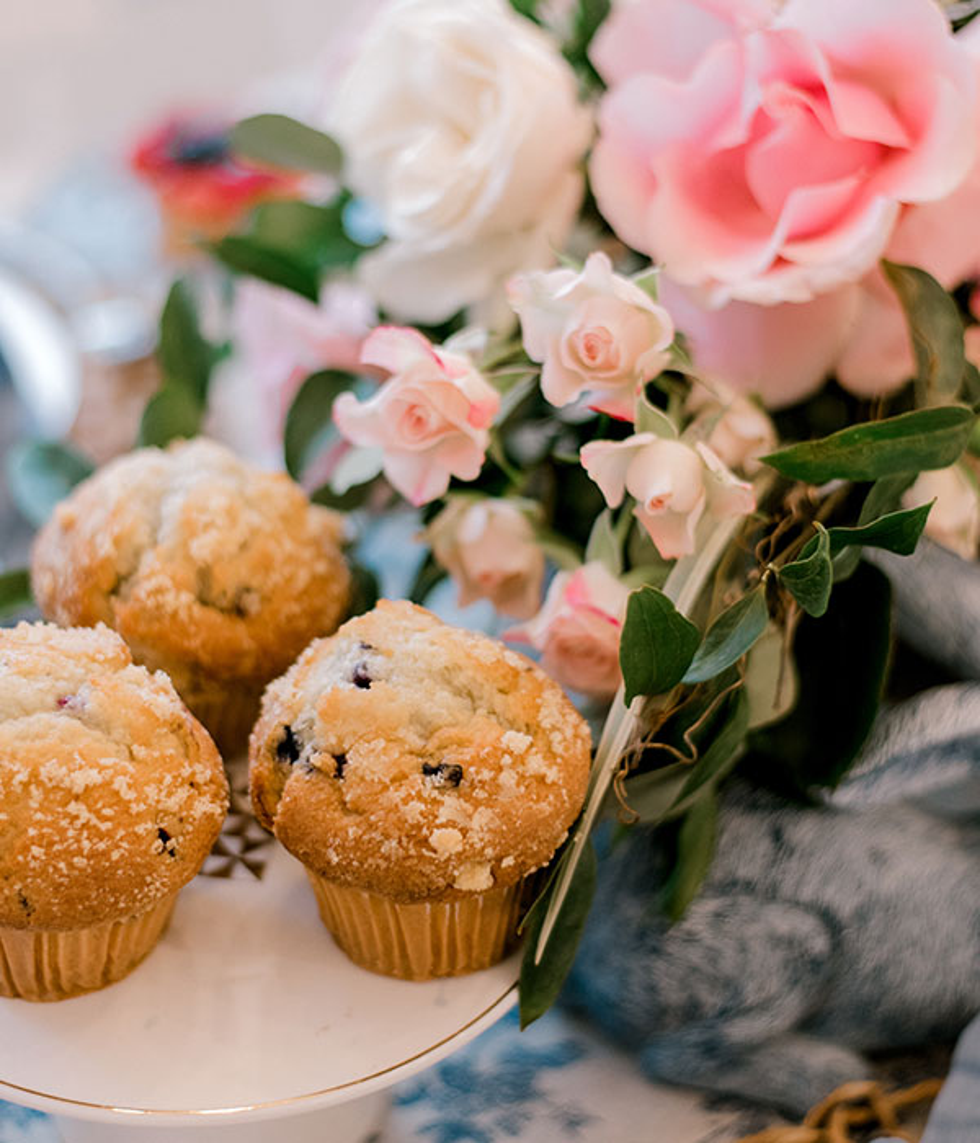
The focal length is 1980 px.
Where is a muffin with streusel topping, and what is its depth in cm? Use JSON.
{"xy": [417, 787], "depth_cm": 44.0}
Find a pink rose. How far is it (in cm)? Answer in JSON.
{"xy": [420, 413], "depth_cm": 45.7}
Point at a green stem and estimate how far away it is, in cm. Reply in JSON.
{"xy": [632, 714], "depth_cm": 45.2}
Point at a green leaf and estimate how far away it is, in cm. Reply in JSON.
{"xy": [828, 691], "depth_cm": 51.1}
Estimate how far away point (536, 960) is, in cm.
45.5
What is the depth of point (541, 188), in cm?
52.4
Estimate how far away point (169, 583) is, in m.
0.492
